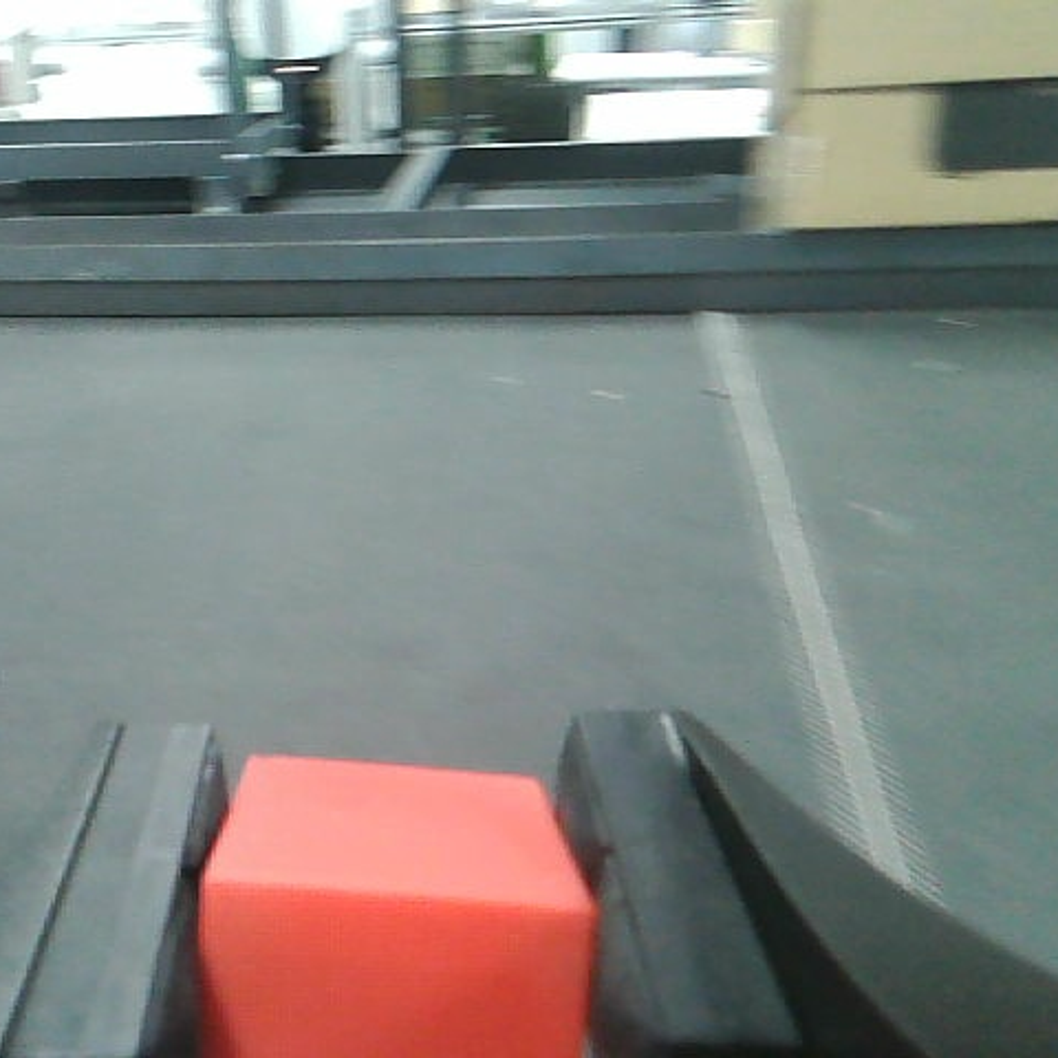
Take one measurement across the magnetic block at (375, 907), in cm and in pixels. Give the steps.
True size ≈ 3.3 cm
Edges: (199, 907), (596, 907)
Size in the image = 596 − 199 = 397 px
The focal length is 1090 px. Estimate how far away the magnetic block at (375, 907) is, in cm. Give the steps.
Depth = focal length × true size / size in the image = 1090 × 3.3 / 397 = 9.1 cm
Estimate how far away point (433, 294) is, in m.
1.097
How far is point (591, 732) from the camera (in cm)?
10.7
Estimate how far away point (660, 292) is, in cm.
105.2
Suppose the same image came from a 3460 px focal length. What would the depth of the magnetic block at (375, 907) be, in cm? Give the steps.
Depth = focal length × true size / size in the image = 3460 × 3.3 / 397 = 28.8 cm
